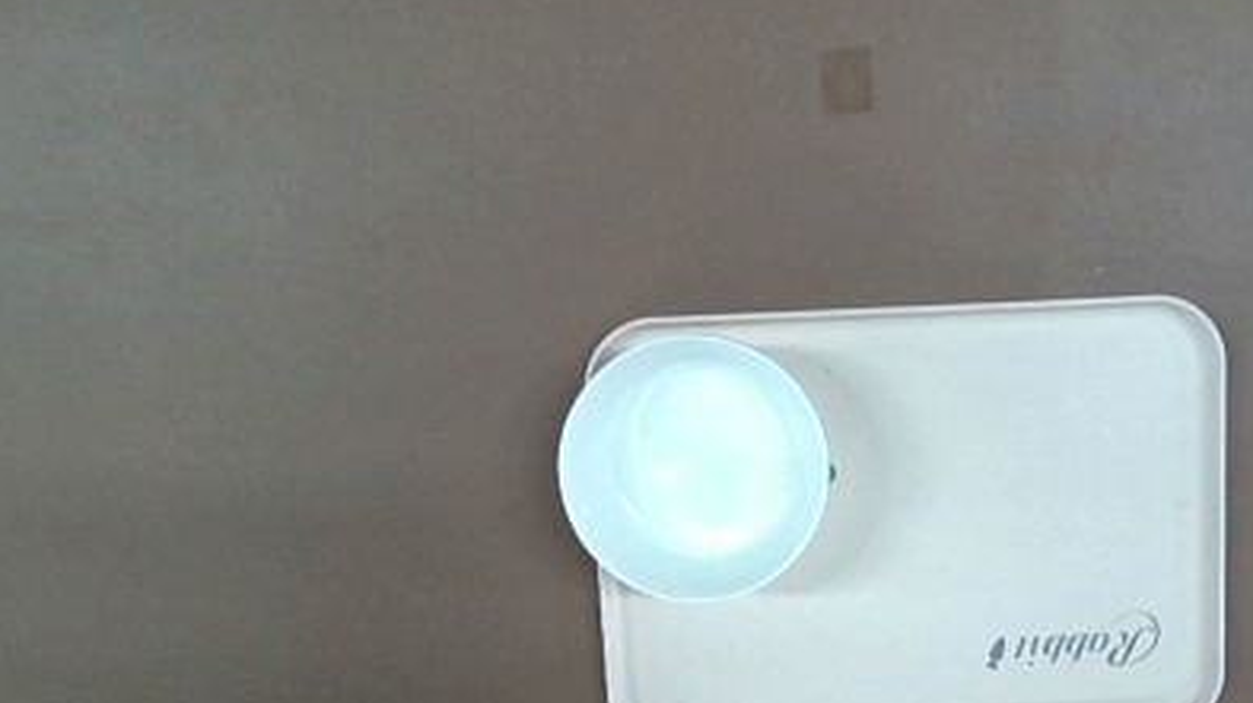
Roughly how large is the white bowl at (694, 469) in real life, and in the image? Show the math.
True span ≈ 12.0 cm
Edge pixels: (558, 467), (828, 467)
Span in pixels = 828 - 558 = 270 px
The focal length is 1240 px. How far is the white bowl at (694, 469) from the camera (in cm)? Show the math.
Distance = focal length × true span / span in pixels = 1240 × 12.0 / 270 = 55.1 cm
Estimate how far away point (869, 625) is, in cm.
61.0
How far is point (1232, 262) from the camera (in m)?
0.588
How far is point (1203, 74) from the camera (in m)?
0.575
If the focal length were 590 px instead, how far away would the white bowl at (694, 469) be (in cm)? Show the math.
Distance = focal length × true span / span in pixels = 590 × 12.0 / 270 = 26.2 cm
